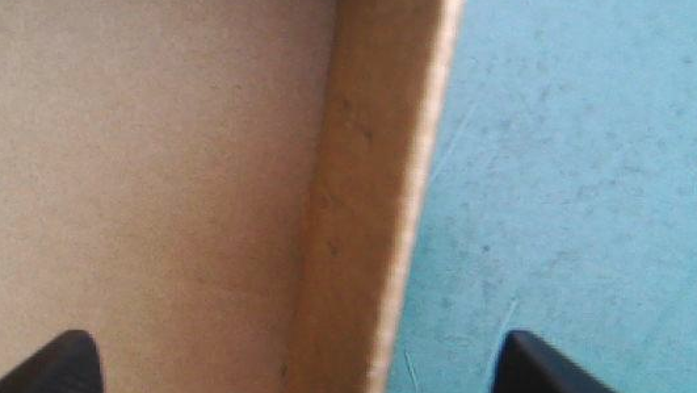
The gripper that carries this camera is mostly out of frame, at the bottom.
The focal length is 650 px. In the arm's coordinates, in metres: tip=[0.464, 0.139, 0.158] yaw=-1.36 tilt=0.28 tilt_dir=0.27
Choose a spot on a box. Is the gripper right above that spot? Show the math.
Box: at (150, 145)
Spot straight below the gripper: (295, 295)
Offset right in the image ≈ -0.043 m
Offset up in the image ≈ 0.043 m
Image right, in the arm's axes = (cos(yaw), sin(yaw)) = (cos(-1.36), sin(-1.36)) = (0.209, -0.978)
Image up, in the arm's axes = (-sin(yaw), cos(yaw)) = (0.978, 0.209)
Move = offset right × image right + offset up × image up = -0.043 × (0.209, -0.978) + 0.043 × (0.978, 0.209) = (0.033, 0.051) m
Target = tip + move = (0.464, 0.139) + (0.033, 0.051) = (0.497, 0.190) m
Distance to move = √(0.033² + 0.051²) = 0.061 m
Lined up (within 0.02 m)? 0.061 ≥ 0.02, so no
